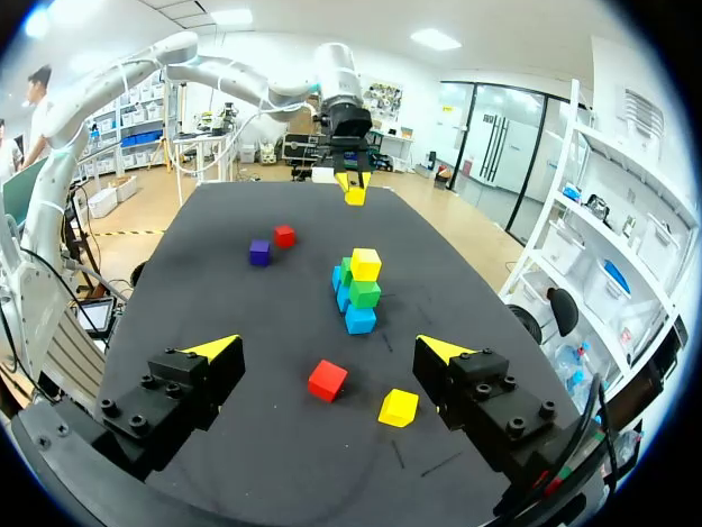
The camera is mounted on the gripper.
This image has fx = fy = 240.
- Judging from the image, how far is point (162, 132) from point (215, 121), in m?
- 2.58 m
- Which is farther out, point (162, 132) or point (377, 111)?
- Point (377, 111)
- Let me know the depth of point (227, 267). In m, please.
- 0.36 m
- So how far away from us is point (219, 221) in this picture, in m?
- 0.47 m
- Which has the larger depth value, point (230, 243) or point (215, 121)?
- Point (215, 121)
